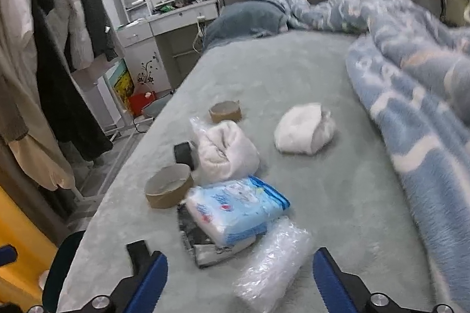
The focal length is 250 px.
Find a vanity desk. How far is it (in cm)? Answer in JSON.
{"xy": [169, 26], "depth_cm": 136.9}
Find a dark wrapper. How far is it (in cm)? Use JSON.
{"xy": [202, 243], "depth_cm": 18.5}
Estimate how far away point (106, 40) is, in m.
0.905
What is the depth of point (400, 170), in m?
0.186
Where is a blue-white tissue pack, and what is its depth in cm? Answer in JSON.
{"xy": [237, 209], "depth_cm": 18.0}
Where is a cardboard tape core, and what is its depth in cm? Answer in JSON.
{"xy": [169, 190], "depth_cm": 23.9}
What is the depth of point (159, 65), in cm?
156.8
